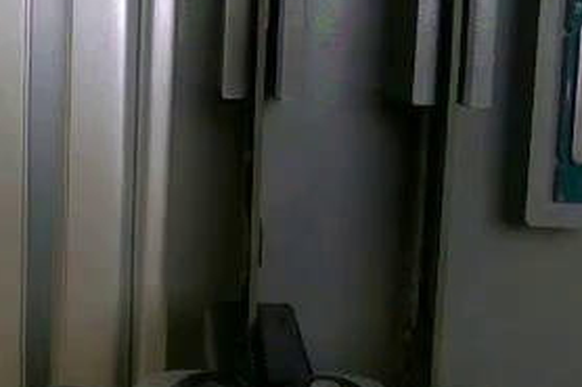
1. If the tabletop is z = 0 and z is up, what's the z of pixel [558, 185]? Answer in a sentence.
Its height is 1.7 cm.
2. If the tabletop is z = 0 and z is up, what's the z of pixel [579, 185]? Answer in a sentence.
Its height is 1.8 cm.
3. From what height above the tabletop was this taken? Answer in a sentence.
It's 18.5 cm up.
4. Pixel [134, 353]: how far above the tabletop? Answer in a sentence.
Its height is 0.0 cm.
